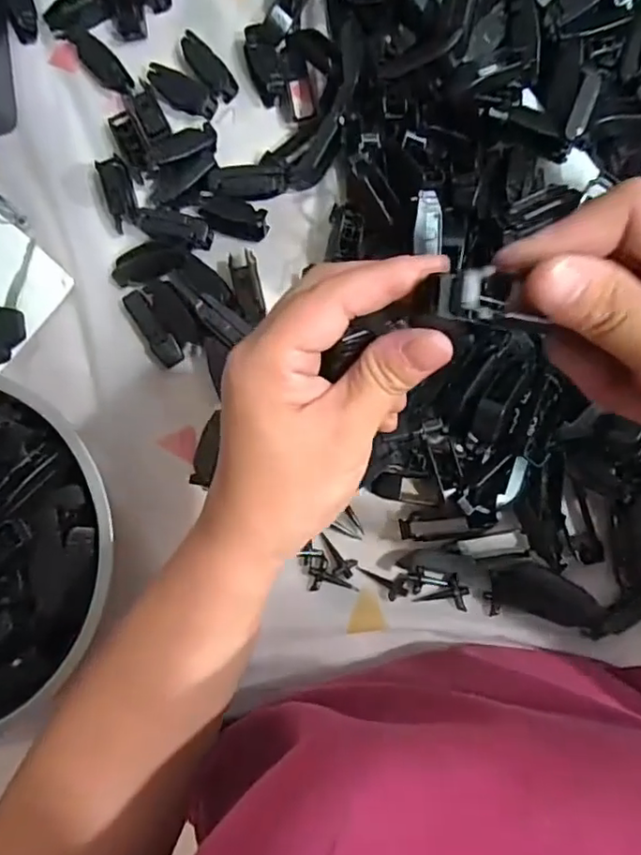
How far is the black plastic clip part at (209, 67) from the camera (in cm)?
38.6
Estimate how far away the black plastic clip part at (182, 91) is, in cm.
38.8
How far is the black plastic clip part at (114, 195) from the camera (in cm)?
38.8
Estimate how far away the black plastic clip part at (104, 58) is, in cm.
39.1
